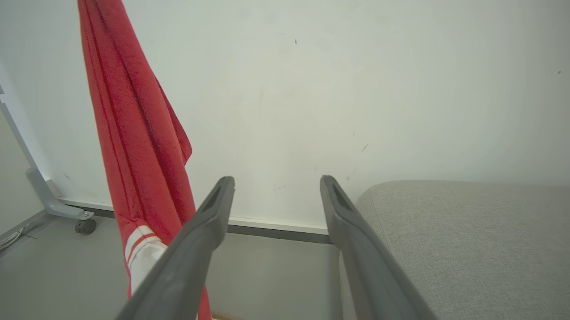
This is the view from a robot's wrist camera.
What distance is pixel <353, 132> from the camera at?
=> Around 544mm
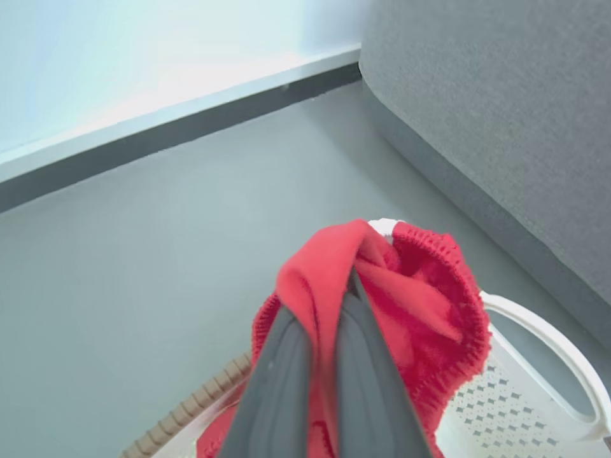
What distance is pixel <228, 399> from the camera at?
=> Around 180mm
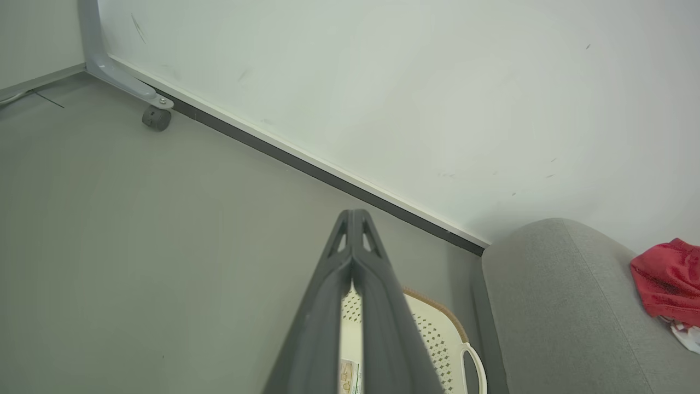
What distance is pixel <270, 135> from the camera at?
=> Around 708mm
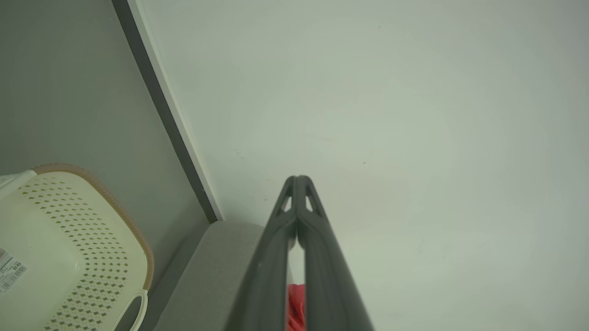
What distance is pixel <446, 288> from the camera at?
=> Around 894mm
